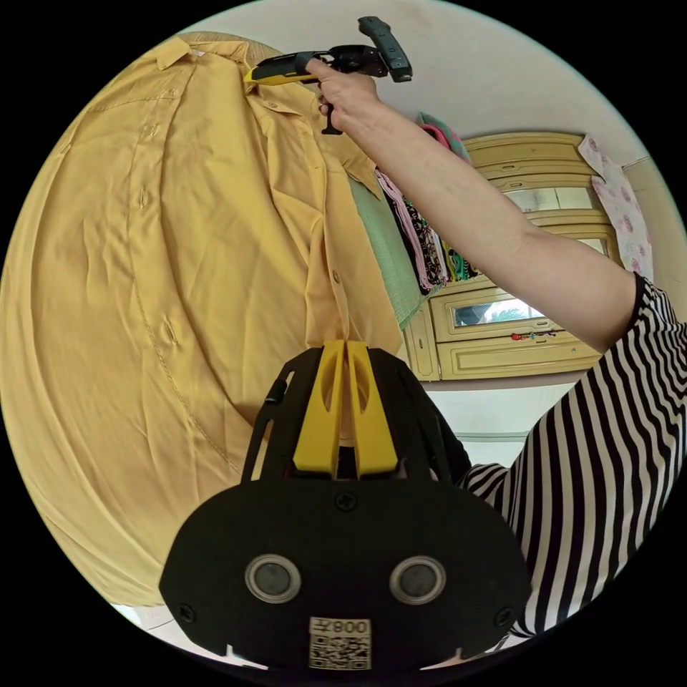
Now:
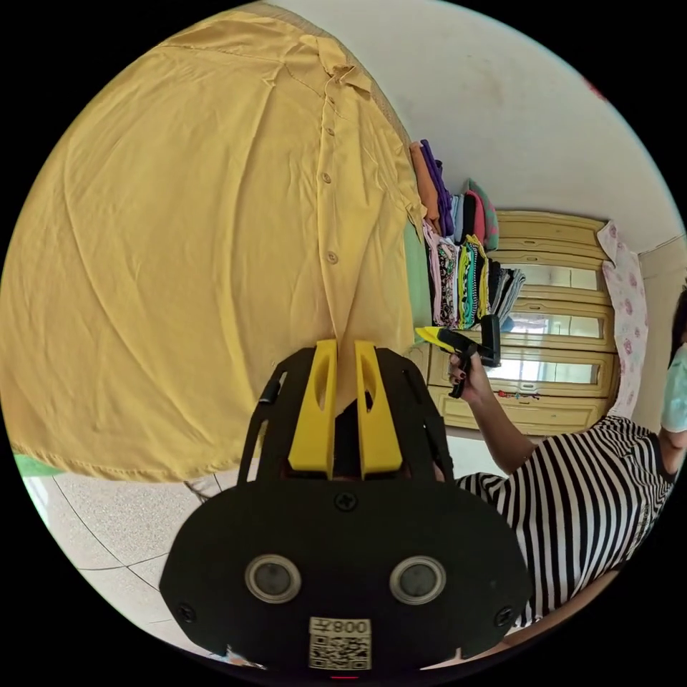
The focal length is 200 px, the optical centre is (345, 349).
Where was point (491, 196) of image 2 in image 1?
[452, 125]
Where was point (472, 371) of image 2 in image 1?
moved
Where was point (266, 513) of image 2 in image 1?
on the gripper
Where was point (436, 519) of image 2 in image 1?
on the gripper
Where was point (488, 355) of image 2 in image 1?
moved
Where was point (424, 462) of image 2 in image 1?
on the gripper
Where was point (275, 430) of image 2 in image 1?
on the gripper
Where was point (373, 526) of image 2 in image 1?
on the gripper
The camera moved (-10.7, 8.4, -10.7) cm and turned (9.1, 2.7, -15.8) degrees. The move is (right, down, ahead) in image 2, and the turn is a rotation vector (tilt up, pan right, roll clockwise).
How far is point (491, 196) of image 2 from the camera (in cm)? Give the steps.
In image 1: (452, 125)
Lens distortion: too large to triangulate
Depth ≈ 106.8 cm
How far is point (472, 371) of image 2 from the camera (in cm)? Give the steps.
In image 1: it moved, so can't triangulate
Depth ≈ 35.3 cm
